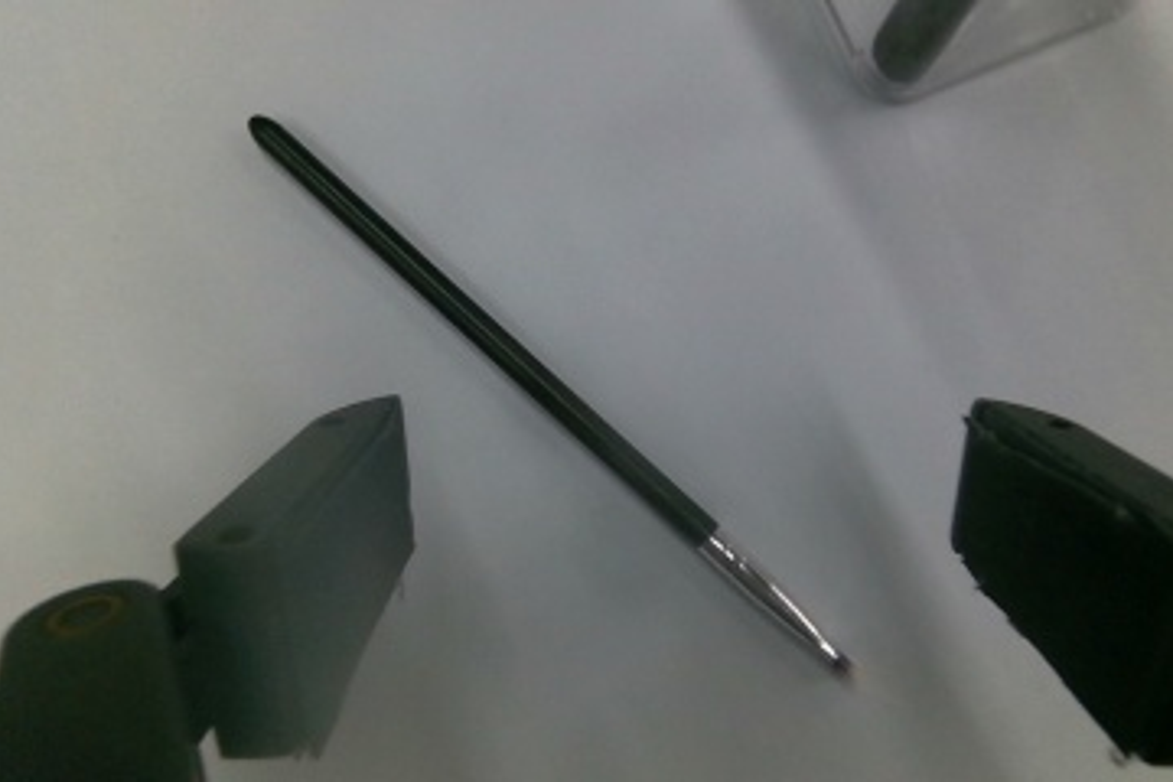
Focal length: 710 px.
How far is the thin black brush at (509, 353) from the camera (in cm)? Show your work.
Actual size: about 15.2 cm
Opposite edges: (254, 116), (848, 669)
Apparent size = sqrt((848 - 254)^2 + (669 - 116)^2) = 812 px
Distance from the camera = focal length * actual size / apparent size = 710 * 15.2 / 812 = 13.3 cm
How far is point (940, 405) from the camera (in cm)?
13.3
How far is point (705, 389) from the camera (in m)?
0.13
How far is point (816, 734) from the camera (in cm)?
12.8
